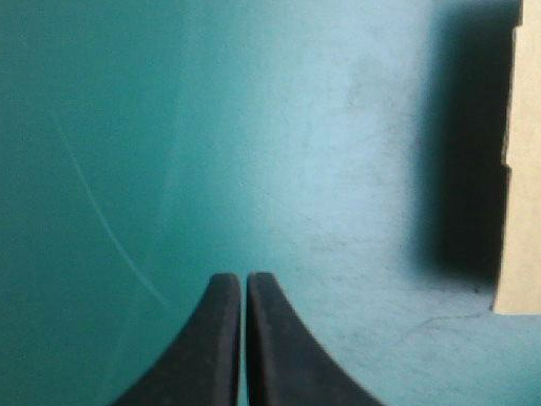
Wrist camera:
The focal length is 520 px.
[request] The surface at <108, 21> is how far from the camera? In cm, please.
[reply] 25.8 centimetres
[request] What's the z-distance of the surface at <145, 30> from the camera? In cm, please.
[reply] 25.9 centimetres
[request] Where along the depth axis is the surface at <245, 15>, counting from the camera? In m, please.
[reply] 0.262 metres
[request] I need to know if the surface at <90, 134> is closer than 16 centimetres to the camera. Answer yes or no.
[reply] no
